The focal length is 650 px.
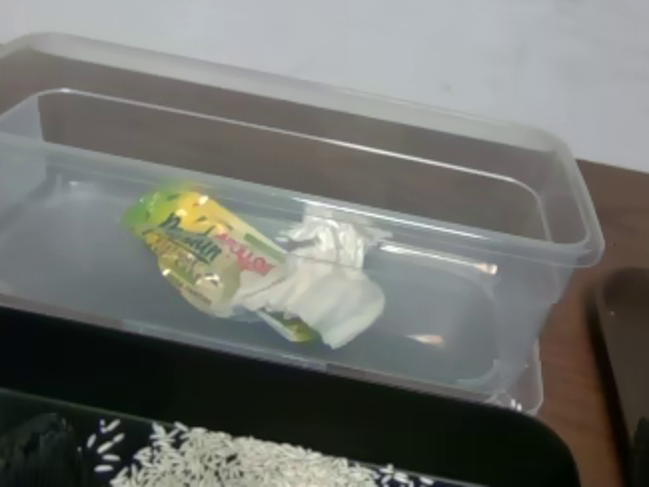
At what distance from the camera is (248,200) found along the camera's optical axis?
278 millimetres

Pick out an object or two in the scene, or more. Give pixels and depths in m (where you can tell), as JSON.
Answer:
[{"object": "yellow-green wrapper", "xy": [210, 246], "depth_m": 0.299}, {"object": "shallow black tray", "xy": [208, 360], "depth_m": 0.278}, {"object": "clear tub", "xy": [250, 76]}]

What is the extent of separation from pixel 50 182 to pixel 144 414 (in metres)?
0.112

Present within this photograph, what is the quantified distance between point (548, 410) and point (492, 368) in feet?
0.129

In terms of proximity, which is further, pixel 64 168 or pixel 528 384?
pixel 528 384

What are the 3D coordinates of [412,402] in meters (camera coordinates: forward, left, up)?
(0.276, -0.037, -0.067)

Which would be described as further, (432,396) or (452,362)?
(452,362)

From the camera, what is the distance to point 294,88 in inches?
15.01

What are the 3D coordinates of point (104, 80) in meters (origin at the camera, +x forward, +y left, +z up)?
(0.391, 0.131, 0.098)

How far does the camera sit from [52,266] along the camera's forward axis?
327mm

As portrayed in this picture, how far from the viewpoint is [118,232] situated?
0.306 meters

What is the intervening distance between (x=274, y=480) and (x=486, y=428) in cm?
9.1

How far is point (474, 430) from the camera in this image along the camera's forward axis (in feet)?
0.907

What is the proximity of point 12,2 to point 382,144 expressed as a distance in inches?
17.23

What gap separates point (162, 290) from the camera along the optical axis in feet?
1.055

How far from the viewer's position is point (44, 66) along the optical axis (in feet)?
1.251

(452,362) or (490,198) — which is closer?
(452,362)

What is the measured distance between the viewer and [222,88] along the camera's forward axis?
1.262 ft
